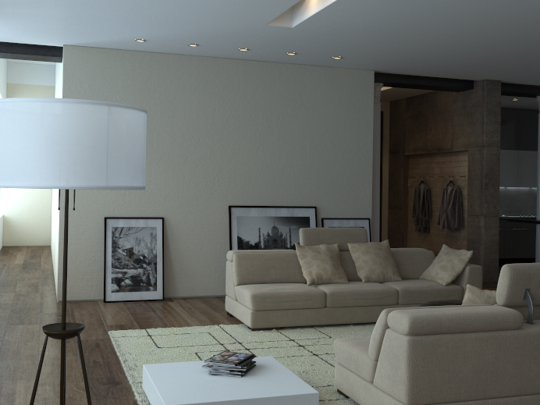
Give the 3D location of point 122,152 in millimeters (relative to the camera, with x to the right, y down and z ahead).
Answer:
(-629, -215, 2974)

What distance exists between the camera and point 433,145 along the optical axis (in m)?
11.2

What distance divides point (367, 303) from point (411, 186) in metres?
5.53

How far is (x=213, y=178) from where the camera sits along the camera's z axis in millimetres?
8669

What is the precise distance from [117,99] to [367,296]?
149 inches

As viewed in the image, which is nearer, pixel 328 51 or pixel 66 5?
pixel 66 5

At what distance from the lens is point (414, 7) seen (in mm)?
6030

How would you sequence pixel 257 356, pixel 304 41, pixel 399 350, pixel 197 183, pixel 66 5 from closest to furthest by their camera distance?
pixel 399 350, pixel 257 356, pixel 66 5, pixel 304 41, pixel 197 183

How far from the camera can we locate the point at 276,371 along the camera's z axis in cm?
455

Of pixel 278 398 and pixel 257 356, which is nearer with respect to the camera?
pixel 278 398

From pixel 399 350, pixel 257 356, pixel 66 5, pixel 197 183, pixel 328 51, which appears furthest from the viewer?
pixel 197 183

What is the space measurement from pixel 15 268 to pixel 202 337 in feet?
19.6

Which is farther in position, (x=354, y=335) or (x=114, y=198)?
(x=114, y=198)

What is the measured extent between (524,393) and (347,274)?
3.52 m

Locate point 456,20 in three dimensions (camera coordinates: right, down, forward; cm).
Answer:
(178, -173, 647)

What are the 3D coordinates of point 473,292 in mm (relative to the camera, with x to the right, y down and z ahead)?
(1267, 559, 4310)

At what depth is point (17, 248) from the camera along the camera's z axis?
47.8 ft

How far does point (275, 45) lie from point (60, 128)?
531 cm

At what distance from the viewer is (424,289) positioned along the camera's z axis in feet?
23.4

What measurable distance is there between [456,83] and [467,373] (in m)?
6.95

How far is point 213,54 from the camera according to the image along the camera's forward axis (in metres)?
8.44

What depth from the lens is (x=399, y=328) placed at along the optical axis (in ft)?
12.6

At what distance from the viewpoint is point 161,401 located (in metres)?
3.92
